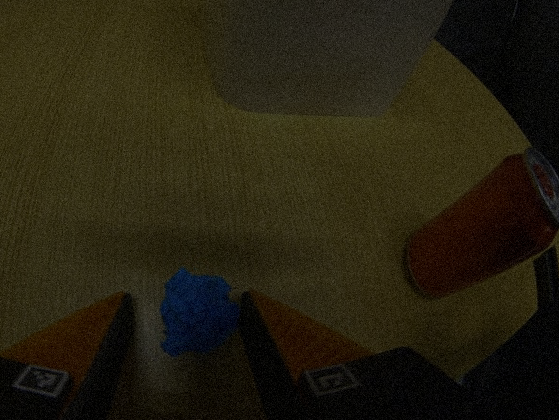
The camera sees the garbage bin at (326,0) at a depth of 148 mm.
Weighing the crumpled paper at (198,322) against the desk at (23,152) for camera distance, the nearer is the crumpled paper.
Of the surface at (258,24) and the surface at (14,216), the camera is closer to the surface at (14,216).
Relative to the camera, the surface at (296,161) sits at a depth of 212 mm.
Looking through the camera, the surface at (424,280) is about 177 mm away.
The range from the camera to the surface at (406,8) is 160 mm.
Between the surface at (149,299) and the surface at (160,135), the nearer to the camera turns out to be the surface at (149,299).
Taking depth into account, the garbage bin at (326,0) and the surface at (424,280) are 205 mm apart.
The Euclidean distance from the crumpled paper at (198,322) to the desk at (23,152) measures 174 mm.
